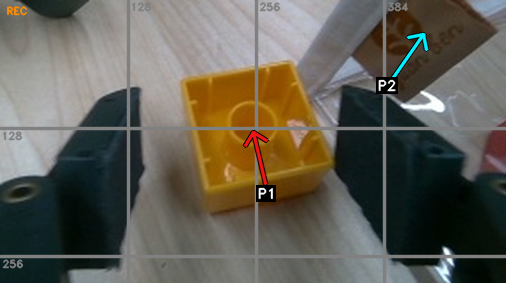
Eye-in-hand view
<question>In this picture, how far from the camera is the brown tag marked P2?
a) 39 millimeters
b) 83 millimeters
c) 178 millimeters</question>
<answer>b</answer>
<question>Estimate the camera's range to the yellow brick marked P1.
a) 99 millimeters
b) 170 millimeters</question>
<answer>a</answer>
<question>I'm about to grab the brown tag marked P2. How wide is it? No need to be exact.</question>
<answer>18 millimeters</answer>
